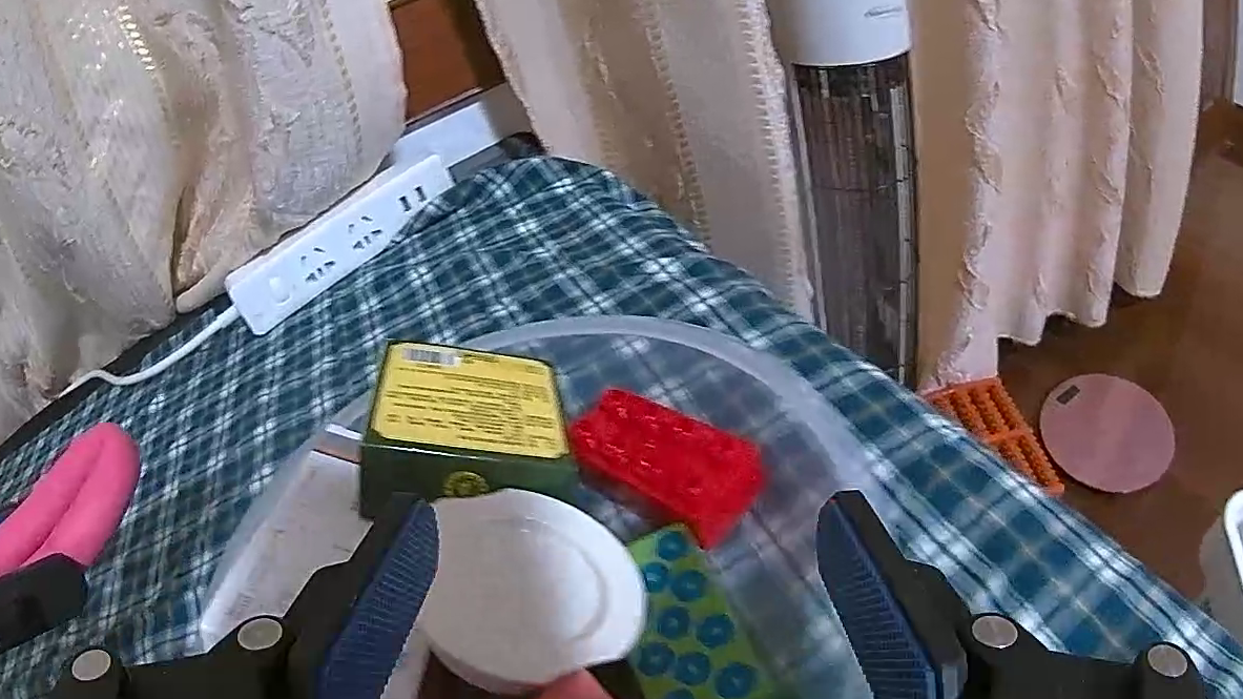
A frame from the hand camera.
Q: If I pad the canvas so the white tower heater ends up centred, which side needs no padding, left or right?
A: left
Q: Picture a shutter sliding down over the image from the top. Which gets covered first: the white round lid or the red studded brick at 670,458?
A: the red studded brick
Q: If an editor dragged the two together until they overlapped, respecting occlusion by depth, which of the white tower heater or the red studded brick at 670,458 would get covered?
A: the white tower heater
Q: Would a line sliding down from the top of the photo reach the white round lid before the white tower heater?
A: no
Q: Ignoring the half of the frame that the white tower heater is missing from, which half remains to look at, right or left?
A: right
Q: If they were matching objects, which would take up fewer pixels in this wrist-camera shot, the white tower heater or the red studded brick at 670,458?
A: the white tower heater
